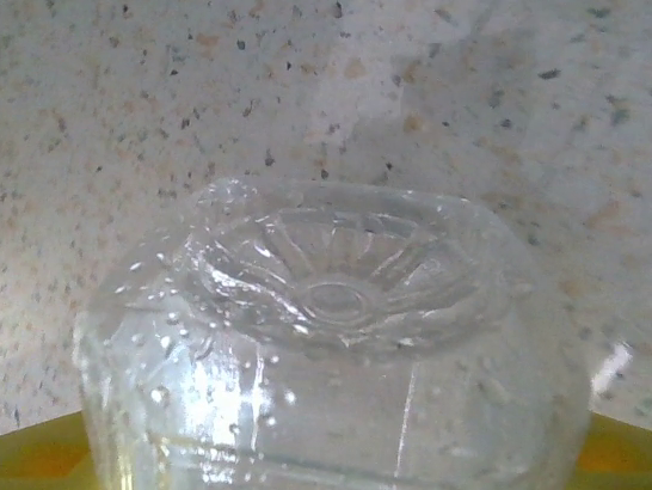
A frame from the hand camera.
What's the camera depth reading for pixel x=235, y=42, in cm?
Answer: about 10.7 cm
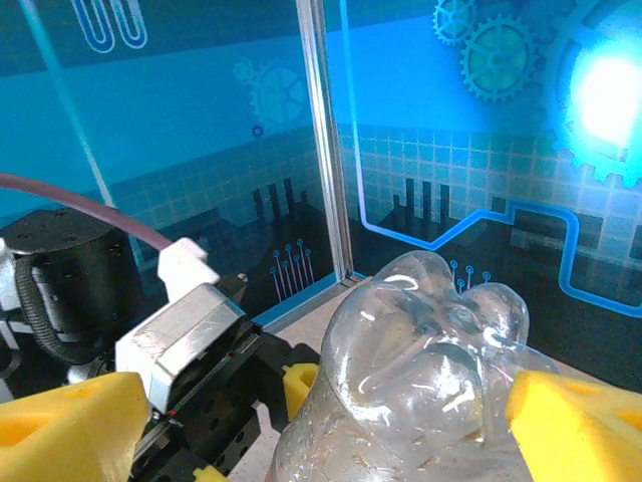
What's the camera depth reading for pixel x=562, y=382, in cm?
Answer: about 8.2 cm
